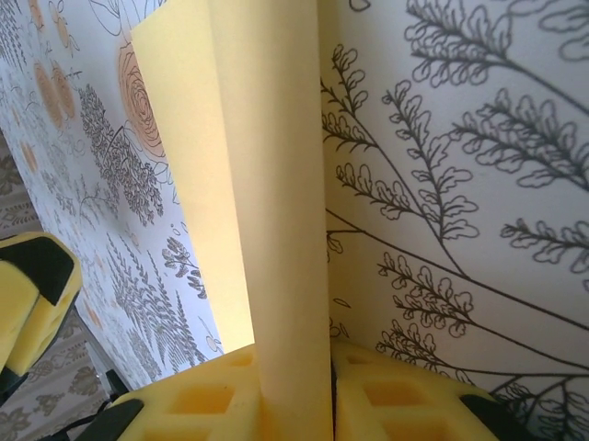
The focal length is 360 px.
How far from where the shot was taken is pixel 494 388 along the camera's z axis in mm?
62

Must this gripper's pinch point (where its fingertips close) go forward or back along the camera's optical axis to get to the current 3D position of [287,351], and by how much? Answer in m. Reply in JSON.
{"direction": "back", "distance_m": 0.031}

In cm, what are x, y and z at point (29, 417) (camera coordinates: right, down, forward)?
(-48.3, 35.7, 64.3)

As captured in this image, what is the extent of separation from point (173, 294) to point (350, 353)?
120 mm

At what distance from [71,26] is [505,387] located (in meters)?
0.195

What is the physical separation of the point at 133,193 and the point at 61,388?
70.9 centimetres

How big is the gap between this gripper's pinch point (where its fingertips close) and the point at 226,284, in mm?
43

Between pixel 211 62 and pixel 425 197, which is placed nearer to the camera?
pixel 425 197

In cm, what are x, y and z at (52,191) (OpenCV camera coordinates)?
(-23.6, -2.8, 34.4)

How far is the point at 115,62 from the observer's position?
0.131m

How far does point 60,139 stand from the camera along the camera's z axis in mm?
242

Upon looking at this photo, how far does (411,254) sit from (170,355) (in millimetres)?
204

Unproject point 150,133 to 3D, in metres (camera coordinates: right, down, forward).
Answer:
(-0.053, -0.031, 0.130)

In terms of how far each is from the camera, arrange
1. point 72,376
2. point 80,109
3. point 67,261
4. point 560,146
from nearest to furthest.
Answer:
point 560,146, point 67,261, point 80,109, point 72,376

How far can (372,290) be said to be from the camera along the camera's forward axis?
0.076 meters

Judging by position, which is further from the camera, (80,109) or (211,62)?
(80,109)

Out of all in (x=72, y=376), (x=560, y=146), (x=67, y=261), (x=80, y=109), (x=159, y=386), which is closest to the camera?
(x=560, y=146)

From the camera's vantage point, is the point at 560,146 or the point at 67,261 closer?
the point at 560,146

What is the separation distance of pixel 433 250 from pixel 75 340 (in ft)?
2.604

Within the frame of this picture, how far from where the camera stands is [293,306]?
59 mm

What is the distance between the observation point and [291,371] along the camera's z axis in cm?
6.3

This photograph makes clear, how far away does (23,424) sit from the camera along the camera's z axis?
637mm

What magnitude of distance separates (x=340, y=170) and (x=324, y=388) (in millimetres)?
42

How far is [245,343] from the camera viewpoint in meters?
0.130

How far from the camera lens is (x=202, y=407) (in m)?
0.069

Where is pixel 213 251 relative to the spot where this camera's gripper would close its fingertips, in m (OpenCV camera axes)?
(-0.030, -0.025, 0.030)

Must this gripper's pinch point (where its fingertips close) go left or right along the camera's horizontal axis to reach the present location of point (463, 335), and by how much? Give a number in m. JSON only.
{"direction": "right", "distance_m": 0.028}
